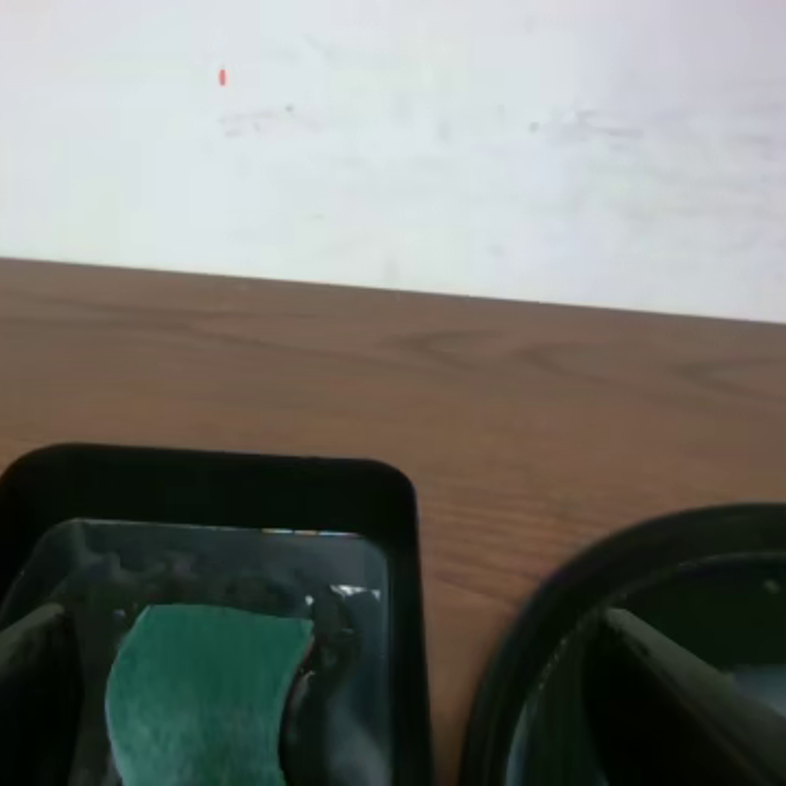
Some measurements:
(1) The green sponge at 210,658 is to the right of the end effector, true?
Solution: No
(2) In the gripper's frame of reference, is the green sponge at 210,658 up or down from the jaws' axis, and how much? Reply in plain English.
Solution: The gripper's vertical error to the green sponge at 210,658, expressed in its own frame, is 4.9 inches down.
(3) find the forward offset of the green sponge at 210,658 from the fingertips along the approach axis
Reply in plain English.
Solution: Along the gripper's pointing direction, the green sponge at 210,658 lies ahead of the fingertips by 4.5 inches.
